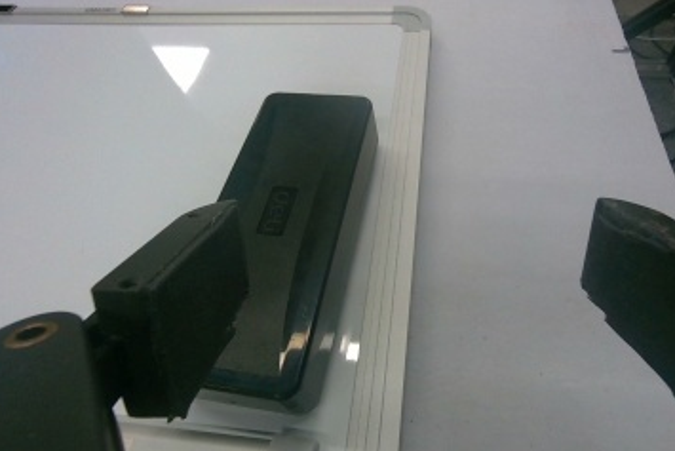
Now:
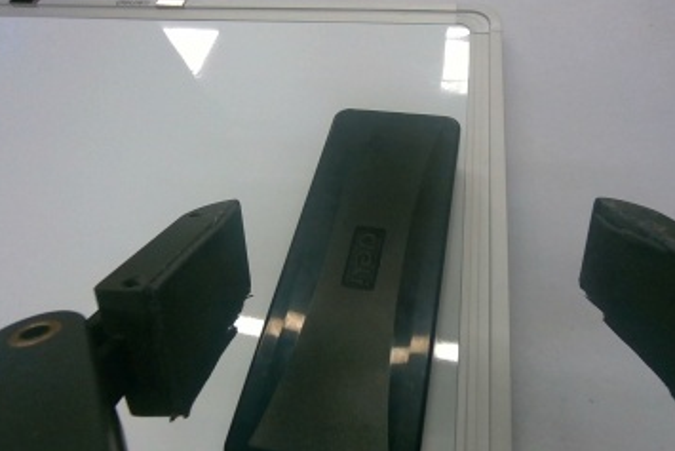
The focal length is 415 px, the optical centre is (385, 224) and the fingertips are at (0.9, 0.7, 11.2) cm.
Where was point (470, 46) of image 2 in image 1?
[402, 43]
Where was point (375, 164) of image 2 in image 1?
[294, 136]
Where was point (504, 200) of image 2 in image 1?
[417, 171]
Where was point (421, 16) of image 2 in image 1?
[361, 17]
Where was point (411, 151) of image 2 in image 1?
[325, 124]
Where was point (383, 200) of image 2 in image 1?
[297, 165]
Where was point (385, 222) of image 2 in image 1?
[298, 182]
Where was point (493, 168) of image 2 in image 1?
[411, 145]
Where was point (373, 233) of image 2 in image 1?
[287, 191]
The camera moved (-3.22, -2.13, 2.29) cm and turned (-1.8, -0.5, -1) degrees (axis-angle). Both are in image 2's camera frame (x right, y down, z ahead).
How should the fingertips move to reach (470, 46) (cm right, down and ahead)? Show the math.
Same point in image 1: (402, 43)
Lens distortion: small
Without the rotation = (402, 43) rotated by (1.8, 0.5, 1) degrees = (409, 28)
Parallax in x = 409 - 470 = -61 px
Pixels from centre = 409 - 385 = 24 px
Depth = (focal length × move right - pixels from centre × move ahead) / parallax = (415 × (-3.22) - 24 × 2.29) / (-61) = (-1336.3 - 54.96) / (-61) = -1391.26 / (-61) = 22.8 cm
Right of the camera = (x - centre x) × depth / focal length = (470 - 385) × 22.8 / 415 = 4.7 cm
Down from the camera = (y - centre y) × depth / focal length = (46 - 224) × 22.8 / 415 = -9.8 cm
From the fingertips = (right, down, depth) - fingertips = (4.7, -9.8, 22.8) - (0.9, 0.7, 11.2) = (3.8, -10.5, 11.6) cm
Would the fingertips close on that exact spot? no
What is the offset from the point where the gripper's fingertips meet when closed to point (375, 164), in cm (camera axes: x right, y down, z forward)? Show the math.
Same point in image 1: (294, 136)
Lens distortion: small
Without the rotation = (294, 136) rotated by (1.8, 0.5, 1) degrees = (299, 121)
Parallax in x = 299 - 375 = -76 px
Pixels from centre = 299 - 385 = -86 px
Depth = (focal length × move right - pixels from centre × move ahead) / parallax = (415 × (-3.22) - (-86) × 2.29) / (-76) = (-1336.3 - (-196.94)) / (-76) = -1139.36 / (-76) = 15.0 cm
Right of the camera = (x - centre x) × depth / focal length = (375 - 385) × 15.0 / 415 = -0.4 cm
Down from the camera = (y - centre y) × depth / focal length = (164 - 224) × 15.0 / 415 = -2.2 cm
From the fingertips = (right, down, depth) - fingertips = (-0.4, -2.2, 15.0) - (0.9, 0.7, 11.2) = (-1.3, -2.9, 3.8) cm
Would the fingertips close on that exact spot? no
